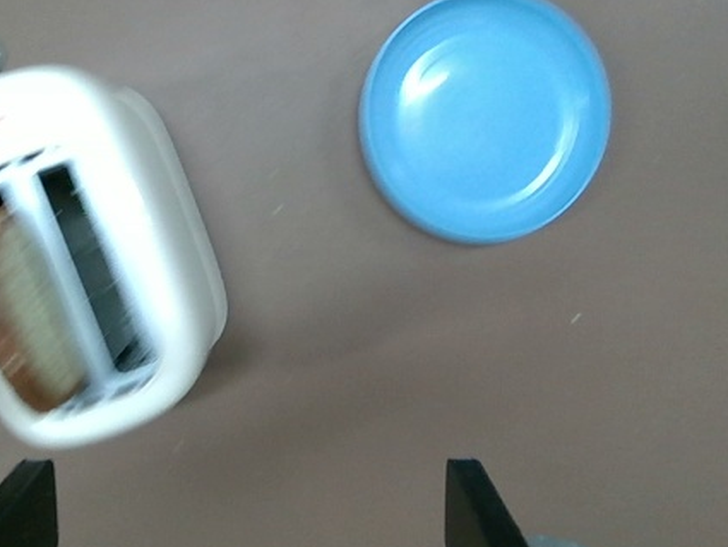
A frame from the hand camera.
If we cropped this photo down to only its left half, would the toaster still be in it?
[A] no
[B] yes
B
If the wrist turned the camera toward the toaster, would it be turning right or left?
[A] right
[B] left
B
